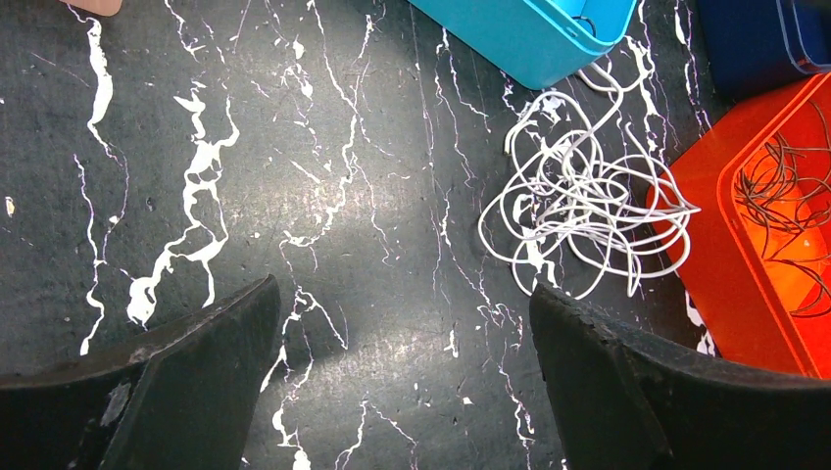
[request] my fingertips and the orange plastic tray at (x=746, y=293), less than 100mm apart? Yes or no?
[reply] No
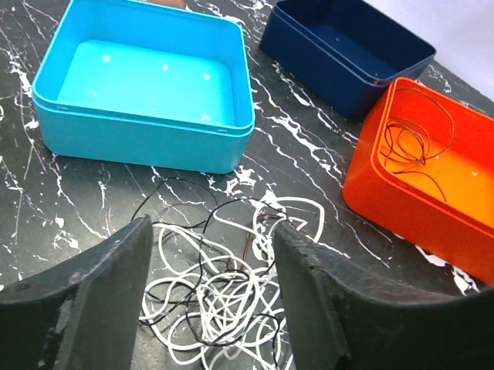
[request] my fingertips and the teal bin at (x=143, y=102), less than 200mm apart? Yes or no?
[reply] No
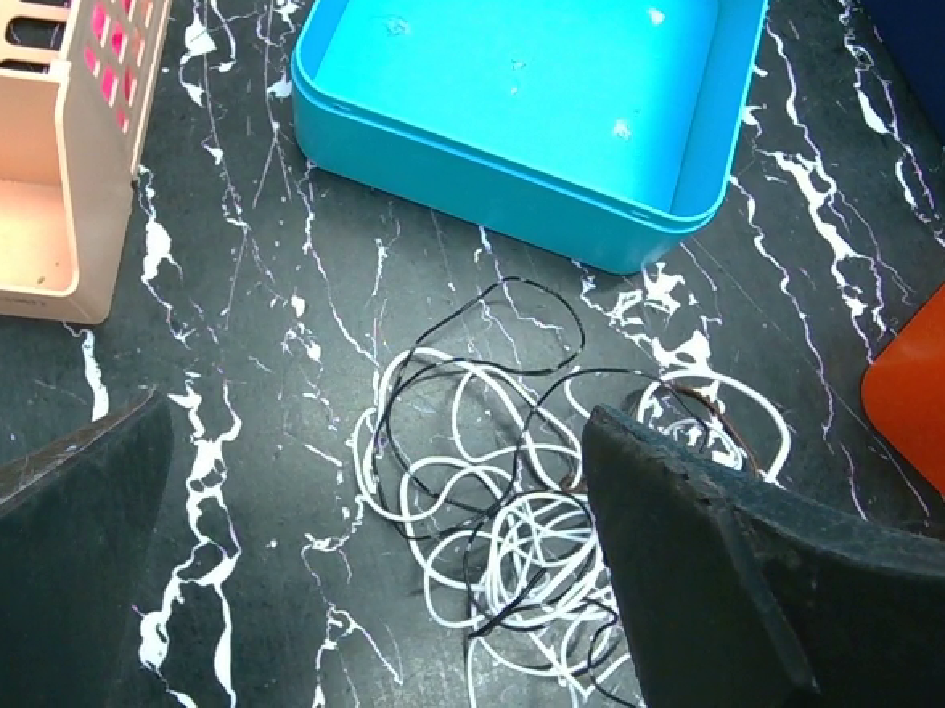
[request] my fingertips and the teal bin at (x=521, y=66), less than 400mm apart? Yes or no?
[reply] Yes
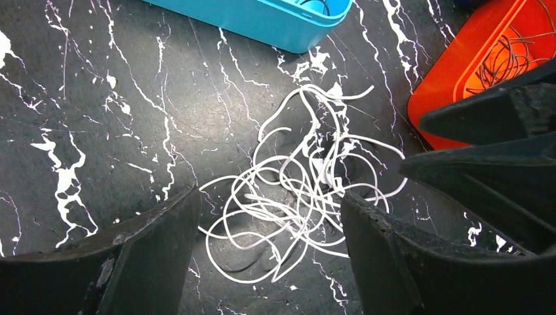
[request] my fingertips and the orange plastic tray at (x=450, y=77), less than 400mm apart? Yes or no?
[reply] Yes
